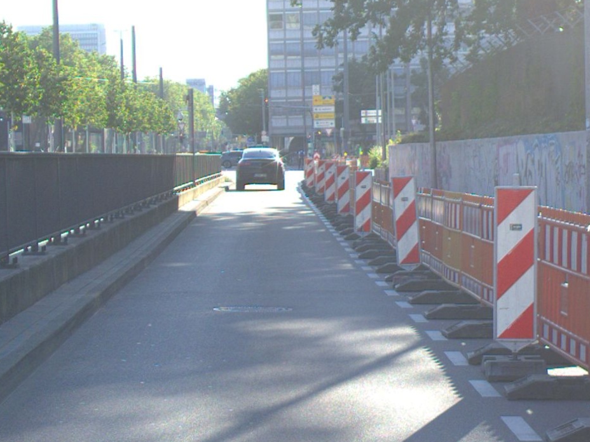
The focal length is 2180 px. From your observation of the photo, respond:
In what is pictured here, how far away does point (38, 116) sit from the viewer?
255ft

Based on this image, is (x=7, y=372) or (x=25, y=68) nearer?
(x=7, y=372)

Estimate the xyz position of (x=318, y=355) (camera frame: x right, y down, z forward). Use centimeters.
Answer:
(18, 102, 1658)

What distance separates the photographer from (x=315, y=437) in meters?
12.0

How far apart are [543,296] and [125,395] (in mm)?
2918

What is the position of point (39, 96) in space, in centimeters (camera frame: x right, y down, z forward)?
(-910, -442, 7736)

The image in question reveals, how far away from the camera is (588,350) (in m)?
14.4

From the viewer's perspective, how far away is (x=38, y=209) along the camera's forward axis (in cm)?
2048

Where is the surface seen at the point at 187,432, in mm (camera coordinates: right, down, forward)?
(-597, 1173, 12147)

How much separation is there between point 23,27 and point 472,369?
63.5 m

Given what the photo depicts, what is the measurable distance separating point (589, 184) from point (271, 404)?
64.4ft

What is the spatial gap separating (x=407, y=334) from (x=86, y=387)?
4883 mm

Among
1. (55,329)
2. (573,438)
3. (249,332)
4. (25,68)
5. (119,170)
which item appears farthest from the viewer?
(25,68)

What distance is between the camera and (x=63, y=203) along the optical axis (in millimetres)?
22663

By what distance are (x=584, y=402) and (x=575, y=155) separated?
20719 millimetres

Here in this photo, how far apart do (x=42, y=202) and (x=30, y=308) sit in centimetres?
282

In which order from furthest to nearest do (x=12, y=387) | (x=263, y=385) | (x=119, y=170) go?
(x=119, y=170) → (x=263, y=385) → (x=12, y=387)

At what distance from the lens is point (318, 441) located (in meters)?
11.9

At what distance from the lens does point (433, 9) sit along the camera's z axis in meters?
52.7

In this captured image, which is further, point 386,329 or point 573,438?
point 386,329

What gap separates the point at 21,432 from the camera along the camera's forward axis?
12.1 meters

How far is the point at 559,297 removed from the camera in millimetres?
14906

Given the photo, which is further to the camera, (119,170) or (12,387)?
(119,170)
